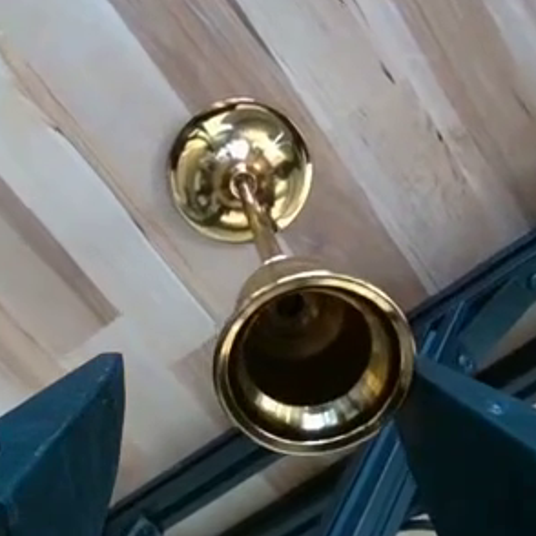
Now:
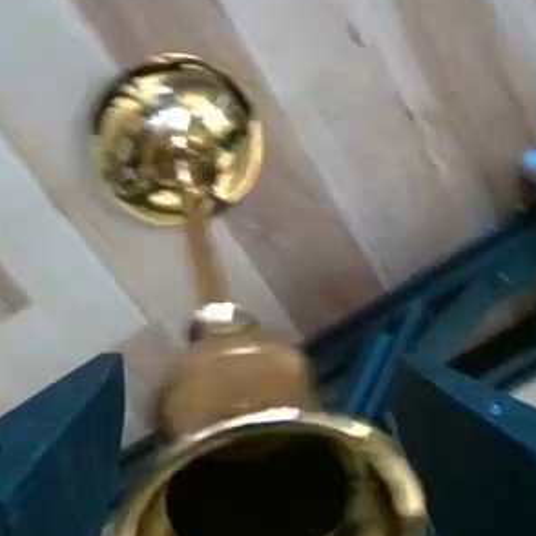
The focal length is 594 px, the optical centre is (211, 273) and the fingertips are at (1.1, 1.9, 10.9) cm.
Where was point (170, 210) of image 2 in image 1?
[237, 228]
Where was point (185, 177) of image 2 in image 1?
[248, 199]
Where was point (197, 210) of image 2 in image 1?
[260, 226]
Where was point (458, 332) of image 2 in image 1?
[502, 330]
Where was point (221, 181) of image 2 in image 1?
[278, 204]
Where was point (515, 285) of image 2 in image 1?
out of view
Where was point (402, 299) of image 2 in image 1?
[445, 301]
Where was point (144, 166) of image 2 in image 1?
[214, 192]
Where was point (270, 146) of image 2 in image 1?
[319, 172]
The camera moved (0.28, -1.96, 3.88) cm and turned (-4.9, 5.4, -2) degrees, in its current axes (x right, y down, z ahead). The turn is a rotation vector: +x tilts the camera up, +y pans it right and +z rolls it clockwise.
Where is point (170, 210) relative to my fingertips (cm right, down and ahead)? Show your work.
Same point in image 1: (237, 228)
Lens distortion: small
Without the rotation = (237, 228) rotated by (4.9, -5.4, 2) degrees = (183, 176)
Parallax in y = 176 - 210 = -34 px
Pixels from centre = 176 - 273 = -97 px
Depth = (focal length × move down - pixels from centre × move ahead) / parallax = (594 × (-1.96) - (-97) × 3.88) / (-34) = (-1164.24 - (-376.36)) / (-34) = -787.88 / (-34) = 23.2 cm
Right of the camera = (x - centre x) × depth / focal length = (170 - 211) × 23.2 / 594 = -1.6 cm
Down from the camera = (y - centre y) × depth / focal length = (210 - 273) × 23.2 / 594 = -2.5 cm
Offset = (right, down, depth) - fingertips = (-1.6, -2.5, 23.2) - (1.1, 1.9, 10.9) = (-2.7, -4.4, 12.3) cm
Would closing now pinch that exact spot? no
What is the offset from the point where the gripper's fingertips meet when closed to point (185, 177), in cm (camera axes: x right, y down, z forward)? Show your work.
Same point in image 1: (248, 199)
Lens distortion: small
Without the rotation = (248, 199) rotated by (4.9, -5.4, 2) degrees = (196, 147)
Parallax in y = 147 - 177 = -30 px
Pixels from centre = 147 - 273 = -126 px
Depth = (focal length × move down - pixels from centre × move ahead) / parallax = (594 × (-1.96) - (-126) × 3.88) / (-30) = (-1164.24 - (-488.88)) / (-30) = -675.36 / (-30) = 22.5 cm
Right of the camera = (x - centre x) × depth / focal length = (185 - 211) × 22.5 / 594 = -1.0 cm
Down from the camera = (y - centre y) × depth / focal length = (177 - 273) × 22.5 / 594 = -3.6 cm
Offset = (right, down, depth) - fingertips = (-1.0, -3.6, 22.5) - (1.1, 1.9, 10.9) = (-2.1, -5.5, 11.6) cm
Would closing now pinch that exact spot? no
